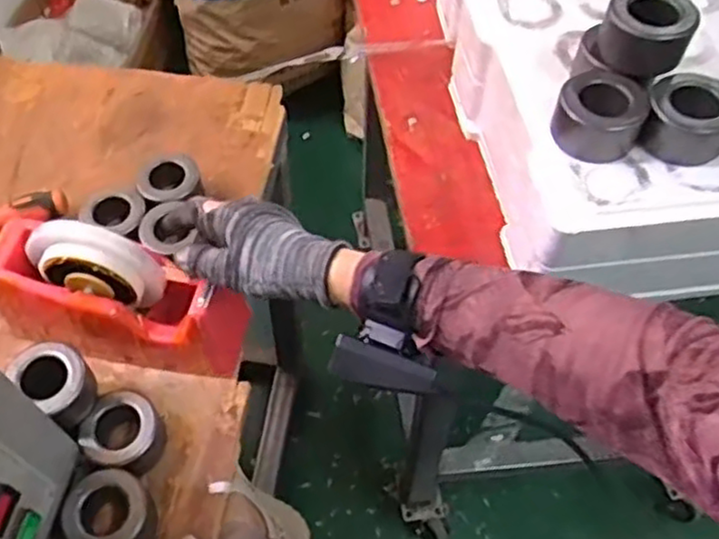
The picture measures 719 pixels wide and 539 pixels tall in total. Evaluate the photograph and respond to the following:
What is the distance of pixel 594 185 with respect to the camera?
0.527m

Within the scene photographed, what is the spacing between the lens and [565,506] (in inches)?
45.41

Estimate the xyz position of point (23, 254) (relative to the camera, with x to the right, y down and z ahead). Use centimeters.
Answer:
(-26.9, -1.2, 55.0)

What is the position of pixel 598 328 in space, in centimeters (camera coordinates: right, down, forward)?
(12.7, 3.2, 39.2)

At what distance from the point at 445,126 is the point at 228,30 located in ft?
2.866

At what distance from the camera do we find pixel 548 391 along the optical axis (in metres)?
0.409

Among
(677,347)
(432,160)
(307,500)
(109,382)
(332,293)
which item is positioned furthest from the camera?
(307,500)

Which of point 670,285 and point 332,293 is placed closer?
point 332,293

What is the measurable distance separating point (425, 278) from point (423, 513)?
2.382 ft

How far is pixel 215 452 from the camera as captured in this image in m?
0.560

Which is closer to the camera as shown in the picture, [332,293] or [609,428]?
[609,428]

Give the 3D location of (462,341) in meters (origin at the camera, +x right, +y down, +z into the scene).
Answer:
(0.061, 0.044, 0.435)

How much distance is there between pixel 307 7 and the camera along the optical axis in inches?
56.97

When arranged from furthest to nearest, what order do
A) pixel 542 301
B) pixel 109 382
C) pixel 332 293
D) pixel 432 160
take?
pixel 432 160 > pixel 109 382 > pixel 332 293 > pixel 542 301

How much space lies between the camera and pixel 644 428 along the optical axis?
375 mm

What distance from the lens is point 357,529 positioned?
3.766 ft

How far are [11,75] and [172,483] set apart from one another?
0.518 m

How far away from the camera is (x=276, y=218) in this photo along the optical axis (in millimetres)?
504

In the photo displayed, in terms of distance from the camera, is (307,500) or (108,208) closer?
(108,208)

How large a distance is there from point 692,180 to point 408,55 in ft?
1.159

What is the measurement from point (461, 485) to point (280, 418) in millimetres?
315

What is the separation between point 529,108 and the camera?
57.1 cm

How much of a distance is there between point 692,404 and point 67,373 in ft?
1.356
